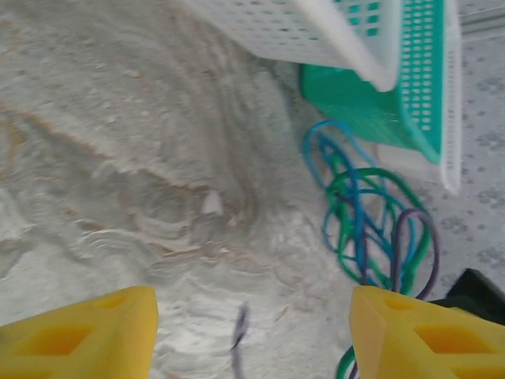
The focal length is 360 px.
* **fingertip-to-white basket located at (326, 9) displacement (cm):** right: 3, up: 7, forward: 10
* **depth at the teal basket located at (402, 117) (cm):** 29
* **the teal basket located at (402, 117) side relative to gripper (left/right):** right
